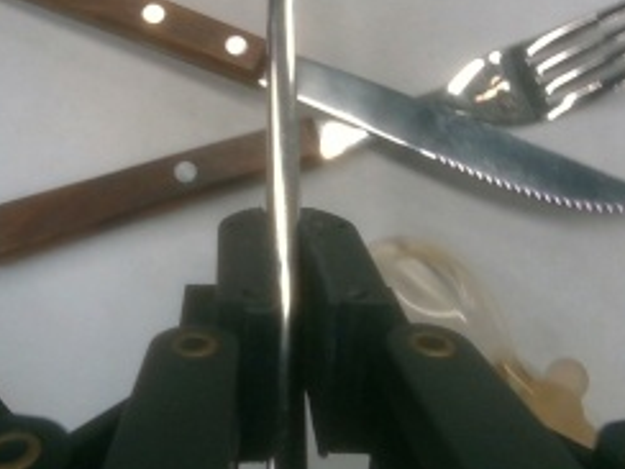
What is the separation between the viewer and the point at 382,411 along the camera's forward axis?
0.072 metres

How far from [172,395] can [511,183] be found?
0.119 metres

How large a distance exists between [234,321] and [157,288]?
0.078 metres

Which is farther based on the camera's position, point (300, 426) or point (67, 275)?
point (67, 275)

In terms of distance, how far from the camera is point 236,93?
163 mm

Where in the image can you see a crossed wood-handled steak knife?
[306,73]

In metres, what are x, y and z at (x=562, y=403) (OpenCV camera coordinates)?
(0.045, 0.031, 0.111)

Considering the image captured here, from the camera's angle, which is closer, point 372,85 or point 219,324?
point 219,324

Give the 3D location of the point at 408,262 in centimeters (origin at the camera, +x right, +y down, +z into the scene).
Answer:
(2.5, 0.7, 15.4)

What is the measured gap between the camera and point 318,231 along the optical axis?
9.7 centimetres

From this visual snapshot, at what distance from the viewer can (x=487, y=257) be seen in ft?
0.511

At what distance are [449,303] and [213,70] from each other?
0.302 ft

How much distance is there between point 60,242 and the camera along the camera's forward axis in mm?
150

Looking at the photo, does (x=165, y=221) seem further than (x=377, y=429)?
Yes

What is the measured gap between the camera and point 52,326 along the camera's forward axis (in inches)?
5.71

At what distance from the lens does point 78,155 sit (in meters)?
0.157

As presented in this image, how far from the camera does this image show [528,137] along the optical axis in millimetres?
164

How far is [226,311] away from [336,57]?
0.365ft
